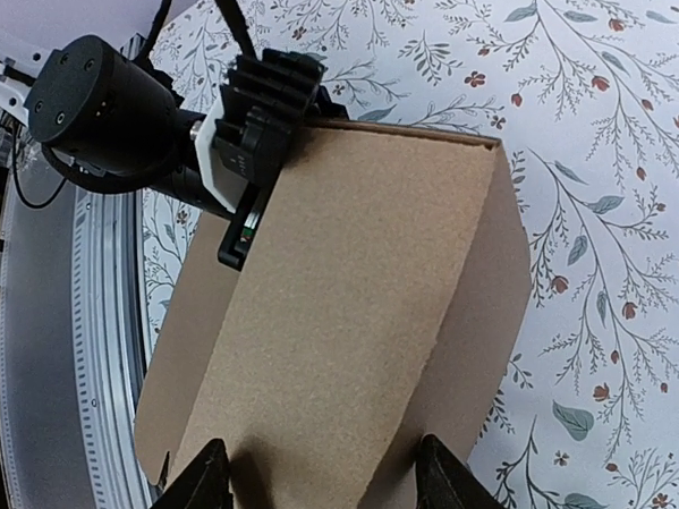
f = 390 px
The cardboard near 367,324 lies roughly 38 mm from the fingertips.
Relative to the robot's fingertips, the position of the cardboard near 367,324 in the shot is higher.
